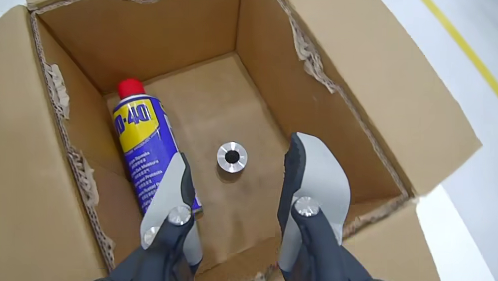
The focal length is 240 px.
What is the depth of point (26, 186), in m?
0.165
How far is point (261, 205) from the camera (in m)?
0.329
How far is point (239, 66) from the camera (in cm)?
38.5
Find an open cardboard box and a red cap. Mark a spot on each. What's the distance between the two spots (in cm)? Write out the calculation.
Open cardboard box: pixel (349, 31), depth ≈ 23.7 cm
Red cap: pixel (130, 88), depth ≈ 30.3 cm
Gap in the image plane ≈ 25.6 cm
Depth gap = 30.3 - 23.7 = 6.6 cm
Straight-line distance = √(gap in the image plane² + depth gap²) = √(25.6² + 6.6²) = 26.4 cm
